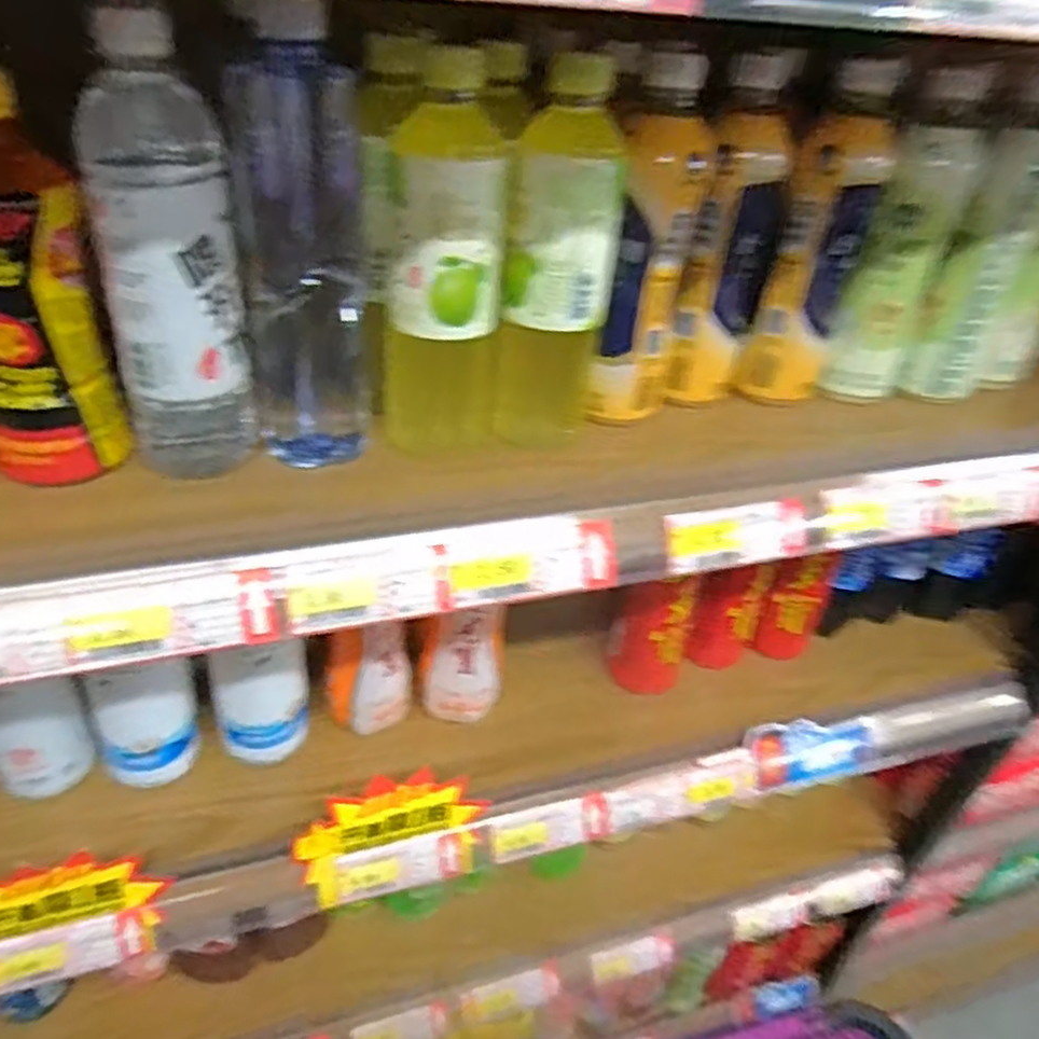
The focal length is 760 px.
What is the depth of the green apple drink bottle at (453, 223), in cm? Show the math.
Opposite edges: (450, 44), (437, 450)
Real size ≈ 22.9 cm
Apparent size = √((450 - 437)² + (450 - 44)²) = 406 px
Distance = focal length × real size / apparent size = 760 × 22.9 / 406 = 42.9 cm
